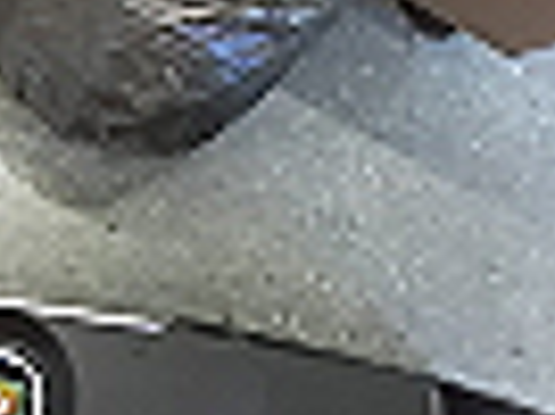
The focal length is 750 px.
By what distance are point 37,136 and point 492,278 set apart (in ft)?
2.004

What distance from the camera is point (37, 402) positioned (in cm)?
39.7

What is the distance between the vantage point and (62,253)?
0.710m

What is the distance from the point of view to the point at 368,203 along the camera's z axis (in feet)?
3.018

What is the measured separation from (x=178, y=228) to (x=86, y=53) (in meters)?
0.262

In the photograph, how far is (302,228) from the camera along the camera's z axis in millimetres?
861

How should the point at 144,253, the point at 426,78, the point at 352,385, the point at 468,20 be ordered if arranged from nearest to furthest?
the point at 352,385, the point at 144,253, the point at 468,20, the point at 426,78

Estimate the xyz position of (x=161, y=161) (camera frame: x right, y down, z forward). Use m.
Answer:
(-0.122, -0.048, 0.776)

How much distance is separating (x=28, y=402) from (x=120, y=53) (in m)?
0.269

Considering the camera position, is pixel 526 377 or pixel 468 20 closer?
pixel 468 20

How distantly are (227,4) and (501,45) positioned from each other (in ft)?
1.523

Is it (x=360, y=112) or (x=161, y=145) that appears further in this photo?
(x=360, y=112)

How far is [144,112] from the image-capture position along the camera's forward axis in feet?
1.931

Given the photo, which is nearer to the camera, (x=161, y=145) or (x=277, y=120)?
(x=161, y=145)

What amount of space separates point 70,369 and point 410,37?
713 millimetres

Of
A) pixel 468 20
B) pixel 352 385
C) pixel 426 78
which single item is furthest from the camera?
pixel 426 78

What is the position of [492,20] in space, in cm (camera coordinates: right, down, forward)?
(22.8, -20.1, 84.1)

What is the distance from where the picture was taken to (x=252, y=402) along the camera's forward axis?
483 mm

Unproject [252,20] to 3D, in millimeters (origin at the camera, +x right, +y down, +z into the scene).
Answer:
(-19, -135, 542)

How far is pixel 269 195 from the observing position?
0.843m

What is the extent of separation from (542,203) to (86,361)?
0.807 meters

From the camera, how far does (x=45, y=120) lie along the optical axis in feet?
2.151

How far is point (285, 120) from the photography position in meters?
0.870
